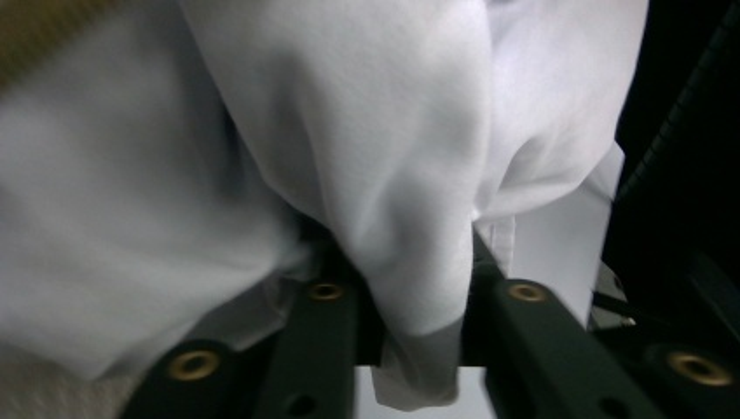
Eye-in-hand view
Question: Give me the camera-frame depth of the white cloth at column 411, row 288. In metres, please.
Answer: 0.072

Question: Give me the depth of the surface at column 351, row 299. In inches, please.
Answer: 2.8

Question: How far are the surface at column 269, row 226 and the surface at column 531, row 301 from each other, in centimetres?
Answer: 5.7

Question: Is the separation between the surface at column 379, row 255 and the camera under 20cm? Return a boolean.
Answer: True

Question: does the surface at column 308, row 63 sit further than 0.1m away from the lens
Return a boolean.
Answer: False

